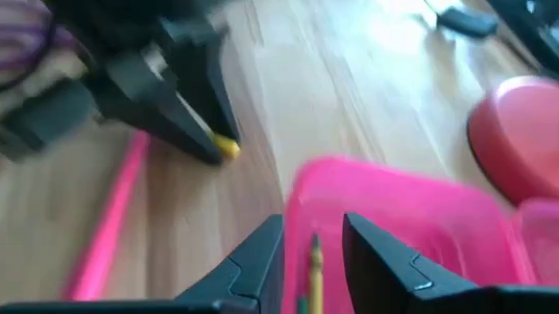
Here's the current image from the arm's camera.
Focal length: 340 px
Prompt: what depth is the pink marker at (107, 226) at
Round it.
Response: That's 0.19m.

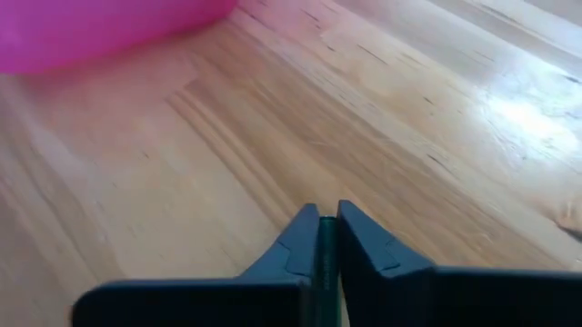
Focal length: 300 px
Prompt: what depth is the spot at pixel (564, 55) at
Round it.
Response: That's 0.13m.

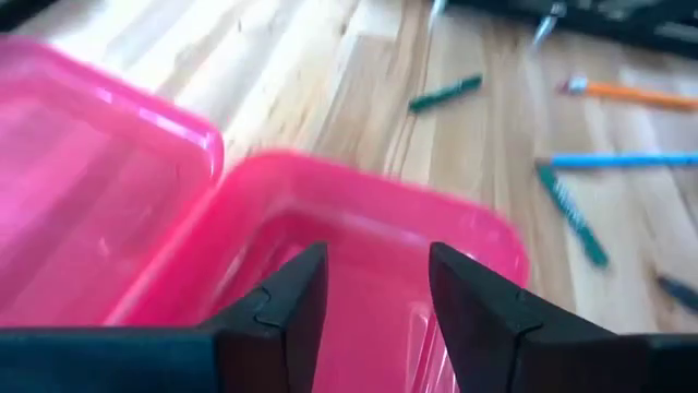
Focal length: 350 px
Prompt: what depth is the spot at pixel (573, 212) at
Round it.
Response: That's 0.22m.

